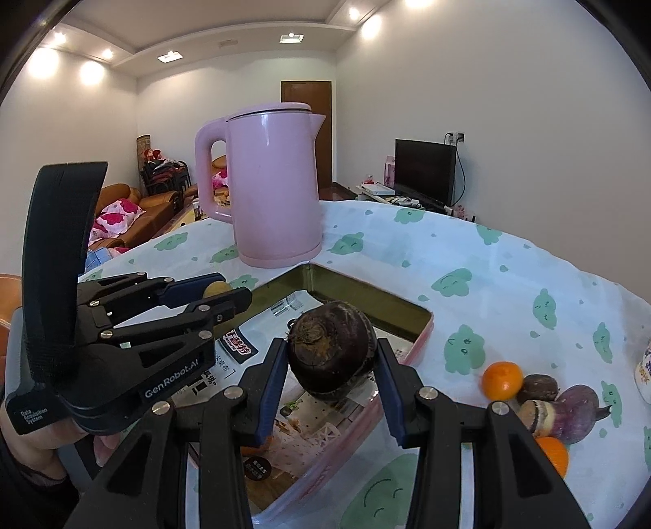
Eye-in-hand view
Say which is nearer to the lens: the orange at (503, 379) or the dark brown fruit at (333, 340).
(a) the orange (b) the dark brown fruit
b
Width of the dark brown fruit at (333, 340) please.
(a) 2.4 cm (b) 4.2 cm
b
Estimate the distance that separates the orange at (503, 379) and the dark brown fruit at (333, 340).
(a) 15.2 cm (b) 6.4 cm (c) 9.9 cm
a
